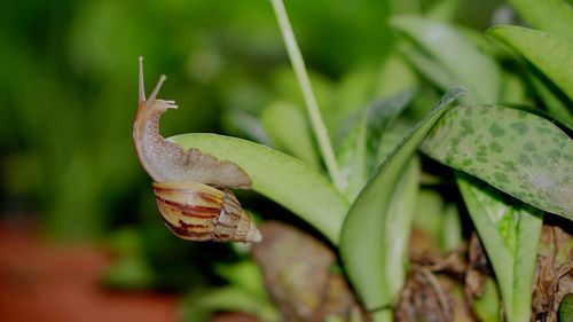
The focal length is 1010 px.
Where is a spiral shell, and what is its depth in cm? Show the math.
Position in the image: (203, 212)
Endpoints: (154, 193), (260, 235)
Apparent size = √((260 − 154)² + (235 − 193)²) = 114 px
True size ≈ 2.8 cm
Distance from the camera = focal length × true size ÷ apparent size = 1010 × 2.8 ÷ 114 = 24.8 cm
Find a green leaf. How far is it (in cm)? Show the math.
Position in the image: (386, 219)
Endpoints: (366, 306), (450, 91)
Apparent size = √((450 − 366)² + (306 − 91)²) = 231 px
True size ≈ 6.4 cm
Distance from the camera = focal length × true size ÷ apparent size = 1010 × 6.4 ÷ 231 = 28.0 cm
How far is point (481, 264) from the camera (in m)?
0.28
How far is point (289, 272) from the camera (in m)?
0.30
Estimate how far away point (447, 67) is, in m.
0.31
